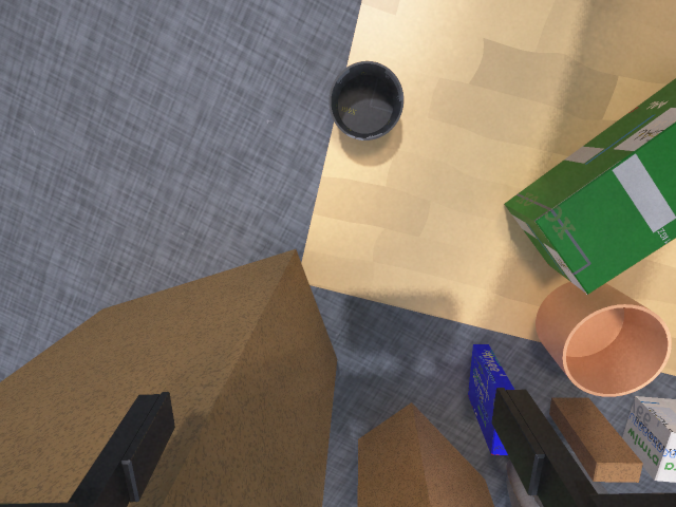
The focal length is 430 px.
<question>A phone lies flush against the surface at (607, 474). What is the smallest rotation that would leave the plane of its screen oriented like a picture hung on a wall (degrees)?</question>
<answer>90°</answer>
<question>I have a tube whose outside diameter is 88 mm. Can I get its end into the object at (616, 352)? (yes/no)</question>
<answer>no</answer>
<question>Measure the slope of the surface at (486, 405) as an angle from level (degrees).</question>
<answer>90°</answer>
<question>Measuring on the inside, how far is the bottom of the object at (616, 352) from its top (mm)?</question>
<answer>44 mm</answer>
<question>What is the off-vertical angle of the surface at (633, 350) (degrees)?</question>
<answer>1°</answer>
